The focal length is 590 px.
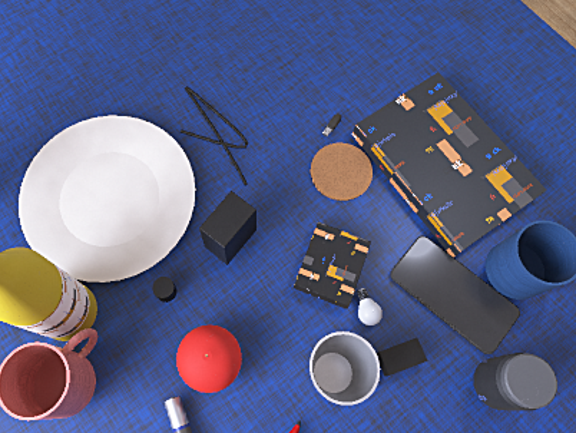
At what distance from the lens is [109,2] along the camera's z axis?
0.907 m

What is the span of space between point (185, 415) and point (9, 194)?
39.1 cm

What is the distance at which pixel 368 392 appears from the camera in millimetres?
652

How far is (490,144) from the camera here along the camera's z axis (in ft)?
2.716

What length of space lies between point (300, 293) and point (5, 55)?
1.906 ft

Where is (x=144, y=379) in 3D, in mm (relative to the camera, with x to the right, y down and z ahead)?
(-182, 204, 739)

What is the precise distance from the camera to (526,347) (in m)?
0.780

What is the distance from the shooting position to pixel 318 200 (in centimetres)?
82.5

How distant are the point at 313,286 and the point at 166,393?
0.227 meters

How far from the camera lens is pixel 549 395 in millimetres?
667

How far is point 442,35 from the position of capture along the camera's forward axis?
918 millimetres

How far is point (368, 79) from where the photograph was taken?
88.8cm

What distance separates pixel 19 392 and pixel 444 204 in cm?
58.0

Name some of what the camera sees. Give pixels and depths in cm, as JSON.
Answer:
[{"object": "mug", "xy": [46, 377], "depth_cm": 72.8}, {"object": "bottle", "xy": [25, 288], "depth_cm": 55.2}, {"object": "book", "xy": [446, 164], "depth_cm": 81.5}, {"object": "block", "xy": [401, 357], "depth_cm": 74.2}]

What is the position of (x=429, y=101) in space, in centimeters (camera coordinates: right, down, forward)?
(20.0, -16.5, 84.3)
